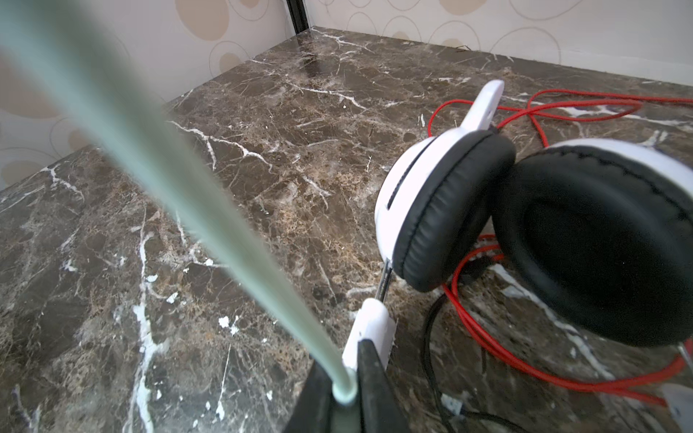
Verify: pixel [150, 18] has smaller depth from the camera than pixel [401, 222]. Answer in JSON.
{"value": false}
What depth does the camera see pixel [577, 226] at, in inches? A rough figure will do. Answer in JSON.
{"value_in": 5}
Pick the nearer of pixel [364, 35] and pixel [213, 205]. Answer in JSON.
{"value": "pixel [213, 205]"}
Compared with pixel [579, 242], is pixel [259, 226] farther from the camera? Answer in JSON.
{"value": true}
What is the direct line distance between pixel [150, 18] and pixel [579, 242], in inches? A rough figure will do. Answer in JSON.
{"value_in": 28}
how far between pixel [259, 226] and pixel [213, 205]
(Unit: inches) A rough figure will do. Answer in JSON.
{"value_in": 9}
